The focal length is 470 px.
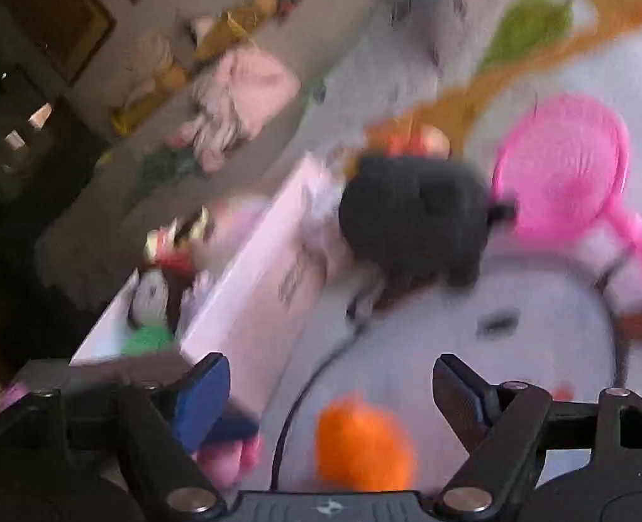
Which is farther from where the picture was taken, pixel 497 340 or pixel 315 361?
pixel 315 361

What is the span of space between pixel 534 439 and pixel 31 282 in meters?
2.600

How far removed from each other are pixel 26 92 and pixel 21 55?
25.7 centimetres

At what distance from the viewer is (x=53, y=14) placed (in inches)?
79.49

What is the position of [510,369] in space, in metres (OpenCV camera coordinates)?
(0.082, 0.047, 0.188)

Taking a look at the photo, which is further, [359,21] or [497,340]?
[359,21]

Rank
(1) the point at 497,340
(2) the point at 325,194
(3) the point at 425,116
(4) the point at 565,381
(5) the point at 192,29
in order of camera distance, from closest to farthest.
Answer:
(4) the point at 565,381
(1) the point at 497,340
(2) the point at 325,194
(3) the point at 425,116
(5) the point at 192,29

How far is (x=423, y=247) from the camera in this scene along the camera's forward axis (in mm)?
226

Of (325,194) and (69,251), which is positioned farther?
(69,251)

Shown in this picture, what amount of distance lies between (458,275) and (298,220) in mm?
128

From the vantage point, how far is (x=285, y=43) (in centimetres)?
143.6

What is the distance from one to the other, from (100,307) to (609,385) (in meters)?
2.237

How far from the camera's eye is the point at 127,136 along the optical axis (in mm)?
2172

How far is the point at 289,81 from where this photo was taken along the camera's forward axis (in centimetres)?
149.5

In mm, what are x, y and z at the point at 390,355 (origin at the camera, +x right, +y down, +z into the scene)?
(37, 50, 244)

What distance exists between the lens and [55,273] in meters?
2.074

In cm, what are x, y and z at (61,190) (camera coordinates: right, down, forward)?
(-147.9, -39.2, 236.7)

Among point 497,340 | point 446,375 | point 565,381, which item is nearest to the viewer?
point 446,375

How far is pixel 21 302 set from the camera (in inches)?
92.71

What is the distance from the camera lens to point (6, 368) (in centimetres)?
198.7

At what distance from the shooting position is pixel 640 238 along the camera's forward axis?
0.164m

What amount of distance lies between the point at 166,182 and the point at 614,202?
173.8 centimetres

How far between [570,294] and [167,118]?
6.578 ft
